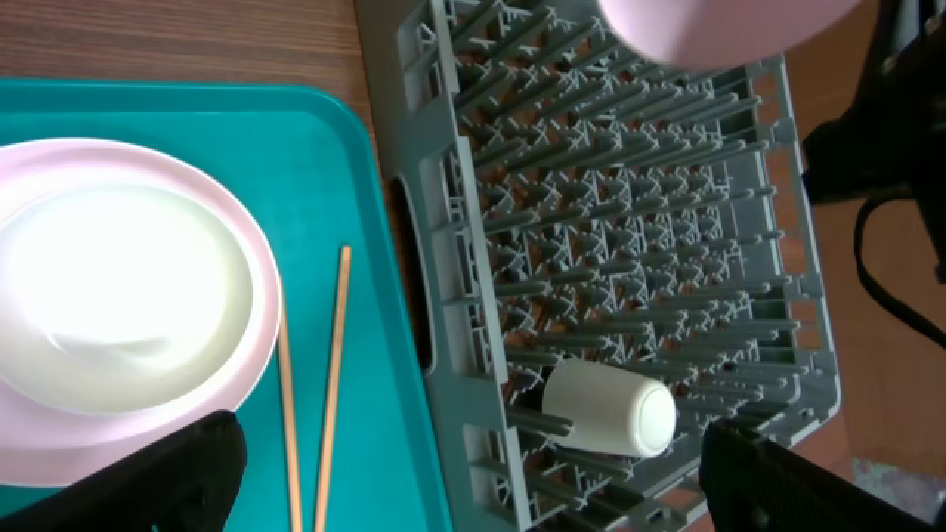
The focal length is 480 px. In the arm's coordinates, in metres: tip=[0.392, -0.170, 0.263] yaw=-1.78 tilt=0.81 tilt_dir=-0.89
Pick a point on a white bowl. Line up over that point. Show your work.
White bowl: pixel (126, 282)
Where the gripper would land: (252, 364)
Gap right in the picture ≈ -0.070 m
Gap up in the picture ≈ 0.047 m
Picture right, in the arm's axes = (cos(yaw), sin(yaw)) = (cos(-1.78), sin(-1.78)) = (-0.208, -0.978)
Picture up, in the arm's axes = (-sin(yaw), cos(yaw)) = (0.978, -0.208)
Move = gap right × picture right + gap up × picture up = -0.070 × (-0.208, -0.978) + 0.047 × (0.978, -0.208) = (0.061, 0.059) m
Goal = tip + move = (0.392, -0.170) + (0.061, 0.059) = (0.453, -0.111) m
Length of the move = √(0.061² + 0.059²) = 0.085 m
Lined up before the move (within 0.02 m)? 0.085 ≥ 0.02, so no
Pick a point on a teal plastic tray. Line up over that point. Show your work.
Teal plastic tray: pixel (274, 138)
Where the gripper would land: (252, 364)
Gap right in the picture ≈ 0.006 m
Gap up in the picture ≈ 0.157 m
Picture right, in the arm's axes = (cos(yaw), sin(yaw)) = (cos(-1.78), sin(-1.78)) = (-0.208, -0.978)
Picture up, in the arm's axes = (-sin(yaw), cos(yaw)) = (0.978, -0.208)
Move = gap right × picture right + gap up × picture up = 0.006 × (-0.208, -0.978) + 0.157 × (0.978, -0.208) = (0.152, -0.039) m
Goal = tip + move = (0.392, -0.170) + (0.152, -0.039) = (0.544, -0.209) m
Length of the move = √(0.152² + (-0.039)²) = 0.157 m
Lined up before the move (within 0.02 m)? 0.157 ≥ 0.02, so no
